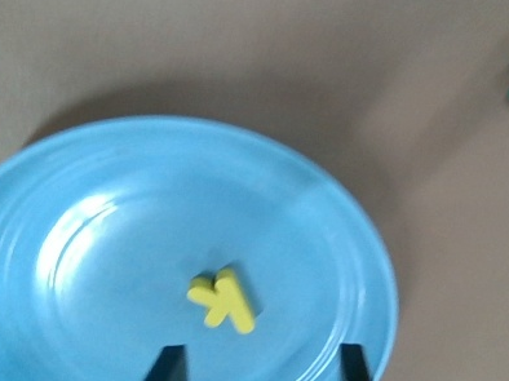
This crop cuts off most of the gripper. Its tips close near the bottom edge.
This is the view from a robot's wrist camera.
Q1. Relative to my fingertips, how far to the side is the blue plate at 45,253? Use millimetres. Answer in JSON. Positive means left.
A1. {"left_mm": 98}

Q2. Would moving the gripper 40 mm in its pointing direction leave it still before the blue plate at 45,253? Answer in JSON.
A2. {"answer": true}

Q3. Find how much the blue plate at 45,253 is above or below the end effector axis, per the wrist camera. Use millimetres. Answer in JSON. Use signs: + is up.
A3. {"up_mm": 26}

